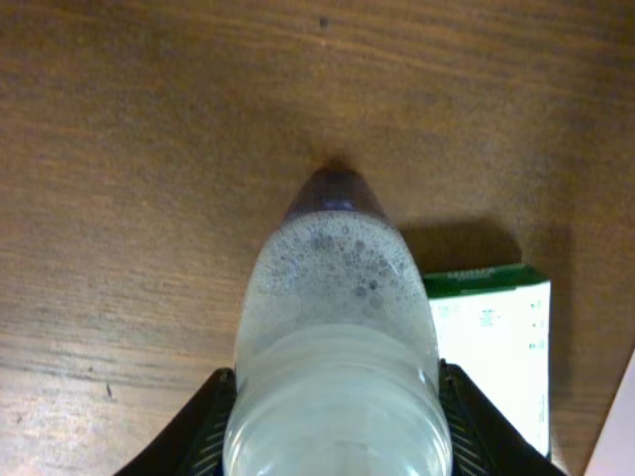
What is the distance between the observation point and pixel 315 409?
0.071 metres

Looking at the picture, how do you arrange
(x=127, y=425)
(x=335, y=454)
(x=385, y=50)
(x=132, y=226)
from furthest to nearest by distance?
1. (x=127, y=425)
2. (x=132, y=226)
3. (x=385, y=50)
4. (x=335, y=454)

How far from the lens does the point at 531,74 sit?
17.2 cm

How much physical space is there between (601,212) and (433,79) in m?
0.095

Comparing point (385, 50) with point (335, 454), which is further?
point (385, 50)

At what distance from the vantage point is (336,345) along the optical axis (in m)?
0.079

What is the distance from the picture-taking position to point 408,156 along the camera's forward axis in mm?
183

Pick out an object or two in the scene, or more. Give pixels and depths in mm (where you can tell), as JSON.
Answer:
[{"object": "dark cap", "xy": [336, 193]}, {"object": "carton", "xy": [494, 337], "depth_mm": 169}]

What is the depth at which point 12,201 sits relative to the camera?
19.8 cm

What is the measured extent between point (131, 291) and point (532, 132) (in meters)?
0.193

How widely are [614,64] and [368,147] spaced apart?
0.351 feet

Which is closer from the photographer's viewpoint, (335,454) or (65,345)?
(335,454)

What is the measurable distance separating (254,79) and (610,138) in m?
0.153

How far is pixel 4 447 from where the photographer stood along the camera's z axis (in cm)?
22.9

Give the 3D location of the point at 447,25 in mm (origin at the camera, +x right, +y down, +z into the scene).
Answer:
(53, -86, 170)

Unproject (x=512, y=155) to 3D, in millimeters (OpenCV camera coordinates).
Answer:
(84, -36, 180)

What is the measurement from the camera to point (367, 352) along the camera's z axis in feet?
0.257

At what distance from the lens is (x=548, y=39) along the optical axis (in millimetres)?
168
